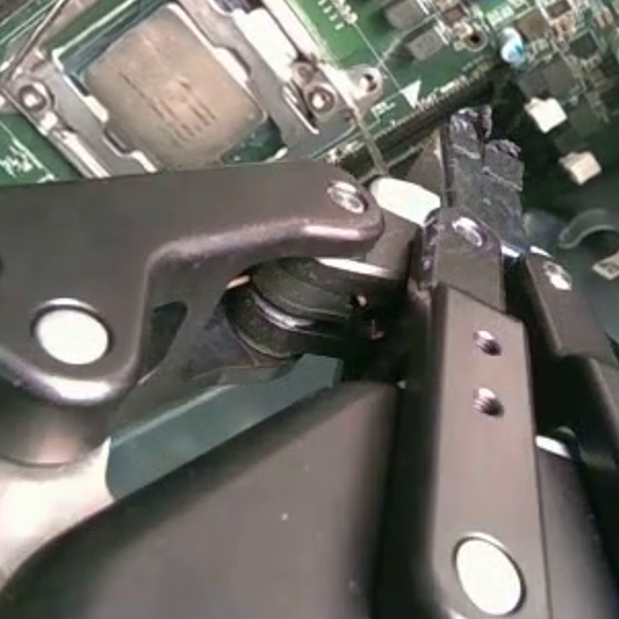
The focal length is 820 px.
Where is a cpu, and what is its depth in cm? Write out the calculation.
Pixel: (165, 87)
Edges: (118, 38), (233, 153)
Apparent size = √((233 − 118)² + (153 − 38)²) = 163 px
Actual size ≈ 4.4 cm
Depth = focal length × actual size / apparent size = 820 × 4.4 / 163 = 22.1 cm
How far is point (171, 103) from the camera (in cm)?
23.1
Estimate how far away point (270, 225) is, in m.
0.100
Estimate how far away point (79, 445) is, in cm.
6.8
